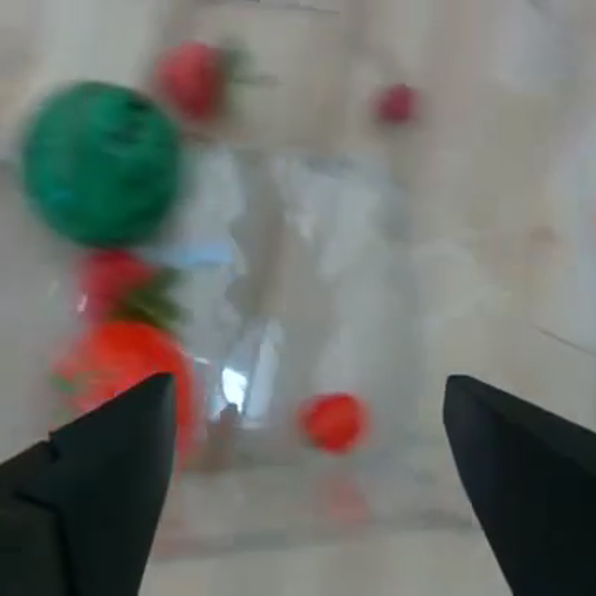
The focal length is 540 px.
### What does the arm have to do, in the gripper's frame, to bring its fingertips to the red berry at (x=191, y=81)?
left by 1.7 in, up by 2.6 in, forward by 6.2 in

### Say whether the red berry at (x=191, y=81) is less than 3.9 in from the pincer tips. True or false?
false

